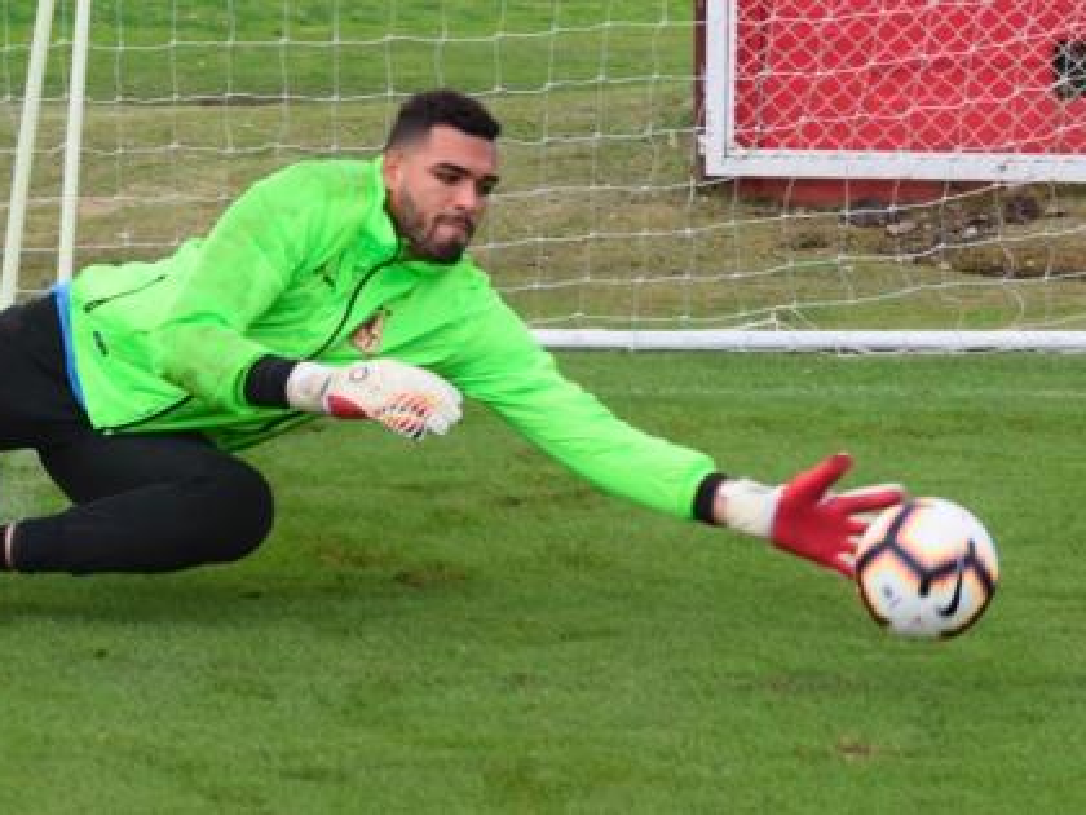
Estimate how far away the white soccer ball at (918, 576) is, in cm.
1172.7
